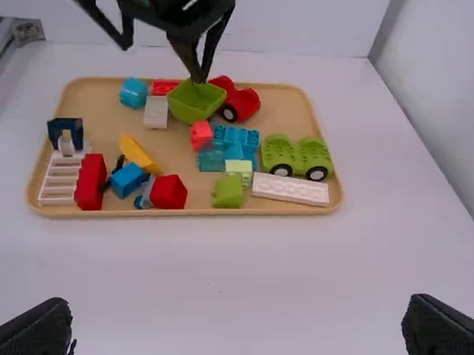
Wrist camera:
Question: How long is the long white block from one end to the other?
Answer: 9.6 cm

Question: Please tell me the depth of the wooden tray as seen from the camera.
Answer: 41.5 cm

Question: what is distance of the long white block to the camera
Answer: 43.3 cm

